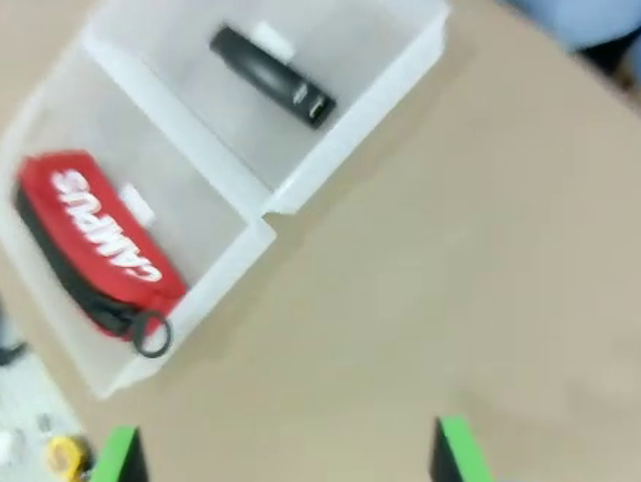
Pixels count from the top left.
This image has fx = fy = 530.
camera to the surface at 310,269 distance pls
Depth: 457 mm.

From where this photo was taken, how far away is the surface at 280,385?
The surface at 280,385 sits about 454 mm away.

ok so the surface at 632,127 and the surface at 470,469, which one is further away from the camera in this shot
The surface at 632,127.

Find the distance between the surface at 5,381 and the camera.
That's 750 mm.

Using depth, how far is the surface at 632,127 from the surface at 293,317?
~329 mm

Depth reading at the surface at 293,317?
The depth is 457 mm.

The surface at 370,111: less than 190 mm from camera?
No.

